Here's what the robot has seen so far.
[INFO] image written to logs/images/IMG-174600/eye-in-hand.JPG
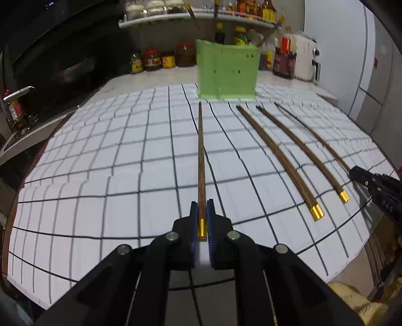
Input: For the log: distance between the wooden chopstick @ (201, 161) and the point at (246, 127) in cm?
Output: 11.1
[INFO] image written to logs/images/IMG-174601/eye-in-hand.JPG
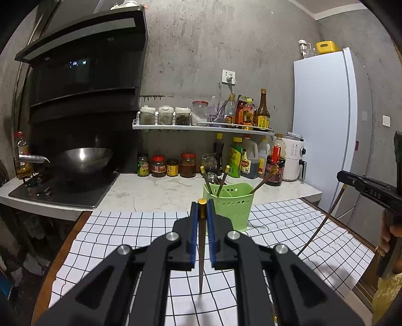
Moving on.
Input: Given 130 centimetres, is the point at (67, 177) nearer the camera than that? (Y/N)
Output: Y.
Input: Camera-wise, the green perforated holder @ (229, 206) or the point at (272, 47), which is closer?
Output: green perforated holder @ (229, 206)
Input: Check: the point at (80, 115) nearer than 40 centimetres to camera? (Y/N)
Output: N.
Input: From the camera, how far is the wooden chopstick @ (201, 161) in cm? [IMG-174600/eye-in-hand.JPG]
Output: 18.0
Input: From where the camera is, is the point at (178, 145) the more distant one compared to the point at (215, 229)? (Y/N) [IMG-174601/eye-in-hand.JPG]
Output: Y.
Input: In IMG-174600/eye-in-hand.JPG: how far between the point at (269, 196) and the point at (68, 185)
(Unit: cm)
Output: 24.9
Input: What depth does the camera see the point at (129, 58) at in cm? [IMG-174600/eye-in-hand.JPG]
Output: 56.8
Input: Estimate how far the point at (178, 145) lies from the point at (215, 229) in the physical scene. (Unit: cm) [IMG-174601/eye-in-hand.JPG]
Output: 82.9
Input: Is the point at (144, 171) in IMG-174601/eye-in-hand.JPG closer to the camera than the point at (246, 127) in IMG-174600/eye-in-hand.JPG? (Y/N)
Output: N.
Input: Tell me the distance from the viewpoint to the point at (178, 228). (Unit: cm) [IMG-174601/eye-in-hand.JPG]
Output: 8.9
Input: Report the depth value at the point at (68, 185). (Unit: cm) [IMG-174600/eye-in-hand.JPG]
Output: 15.0
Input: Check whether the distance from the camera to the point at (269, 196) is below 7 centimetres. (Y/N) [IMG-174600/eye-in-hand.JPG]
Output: N.
